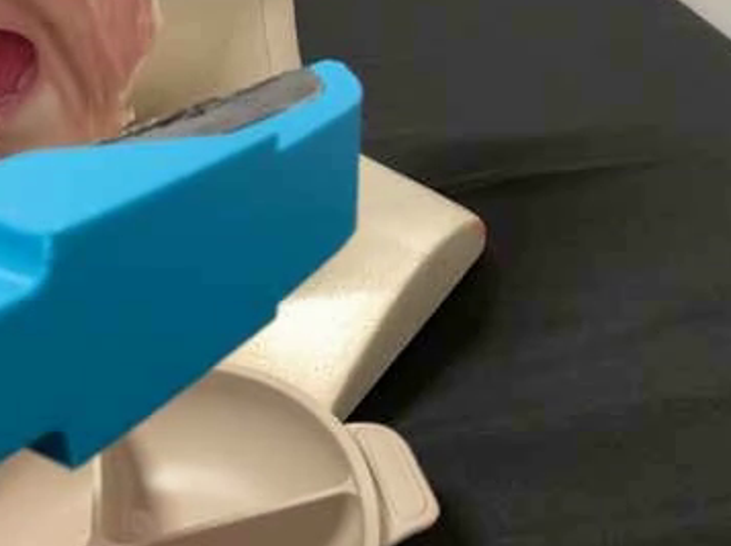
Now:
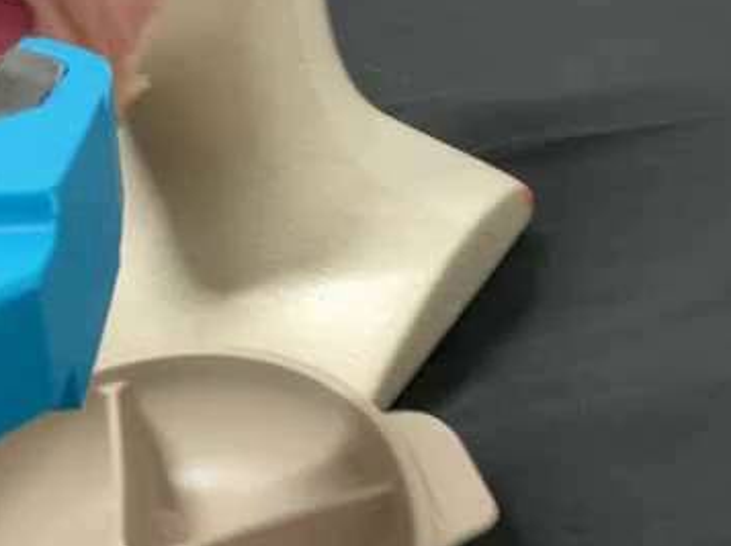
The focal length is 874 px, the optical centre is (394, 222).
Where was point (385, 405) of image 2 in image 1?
[344, 415]
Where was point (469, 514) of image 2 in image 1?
[414, 514]
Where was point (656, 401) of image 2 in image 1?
[591, 417]
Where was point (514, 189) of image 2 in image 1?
[469, 222]
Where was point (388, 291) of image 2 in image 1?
[349, 311]
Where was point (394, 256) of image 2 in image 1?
[356, 280]
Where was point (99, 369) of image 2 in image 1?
hidden
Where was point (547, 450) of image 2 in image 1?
[491, 460]
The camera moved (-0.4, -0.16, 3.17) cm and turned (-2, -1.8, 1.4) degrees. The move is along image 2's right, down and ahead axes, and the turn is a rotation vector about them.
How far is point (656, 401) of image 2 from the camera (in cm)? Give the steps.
Match in image 1: (591, 417)
Lens distortion: small
Corrected for the turn = (591, 417) rotated by (2, 1.8, -1.4) degrees = (623, 381)
Parallax in x = 623 - 656 = -33 px
Pixels from centre = 623 - 394 = 229 px
Depth = (focal length * move right - pixels from centre * move ahead) / parallax = (874 * (-0.4) - 229 * 3.17) / (-33) = (-349.6 - 725.93) / (-33) = -1075.53 / (-33) = 32.6 cm
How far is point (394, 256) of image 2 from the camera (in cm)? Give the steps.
Match in image 1: (356, 280)
Lens distortion: small
Corrected for the turn = (356, 280) rotated by (2, 1.8, -1.4) degrees = (385, 250)
Parallax in x = 385 - 394 = -9 px, too small to triangulate
Estimated depth ~ 33.7 cm
